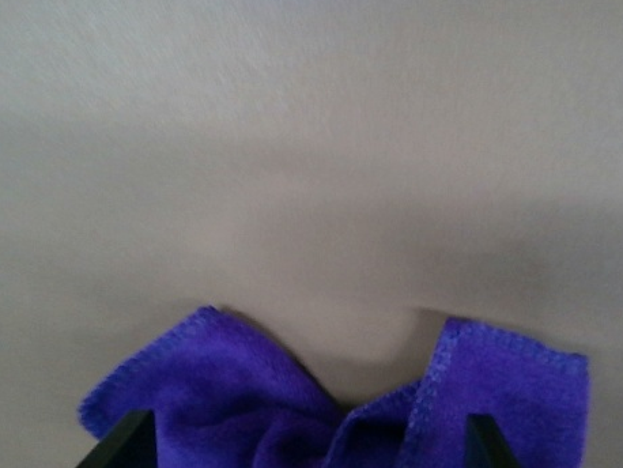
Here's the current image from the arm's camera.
Find the depth of the purple cloth at pixel [320, 427]. Roughly is fine. 0.17 m
